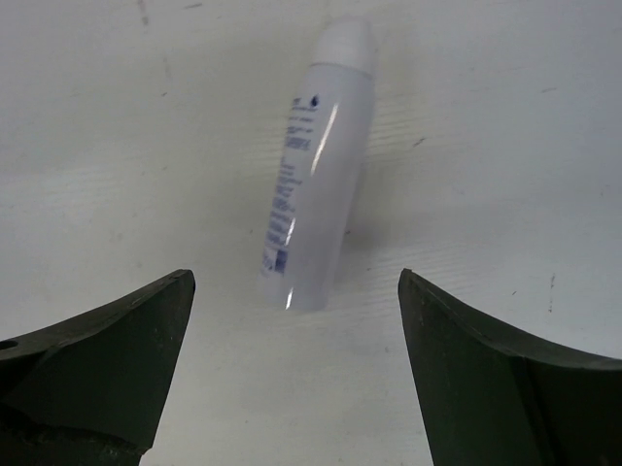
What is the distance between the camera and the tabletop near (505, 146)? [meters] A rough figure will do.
0.22
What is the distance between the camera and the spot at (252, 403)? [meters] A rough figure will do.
0.27
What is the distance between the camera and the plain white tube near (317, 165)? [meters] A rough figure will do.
0.19
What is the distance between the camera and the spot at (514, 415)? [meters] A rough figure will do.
0.07
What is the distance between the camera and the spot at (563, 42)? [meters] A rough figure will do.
0.21
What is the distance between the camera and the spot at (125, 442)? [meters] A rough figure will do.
0.10
